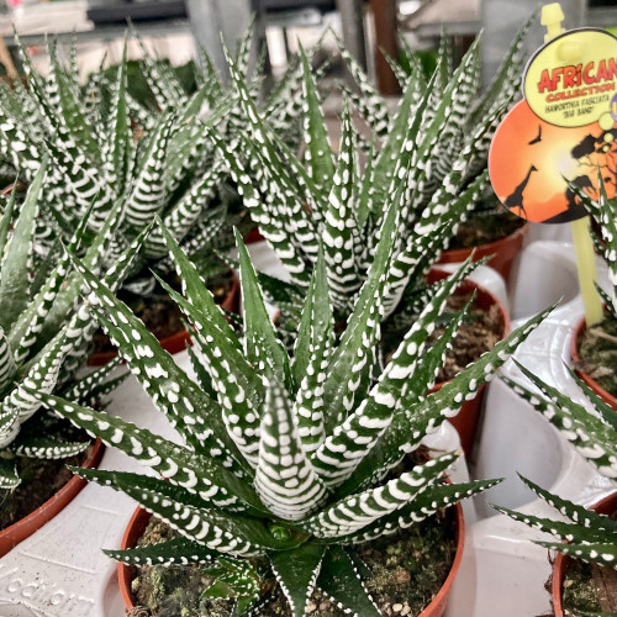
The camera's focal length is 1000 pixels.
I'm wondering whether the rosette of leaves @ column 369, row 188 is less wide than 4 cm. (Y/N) N
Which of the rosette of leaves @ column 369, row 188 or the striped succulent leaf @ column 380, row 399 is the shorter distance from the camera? the striped succulent leaf
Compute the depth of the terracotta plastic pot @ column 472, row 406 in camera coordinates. about 35.2 cm
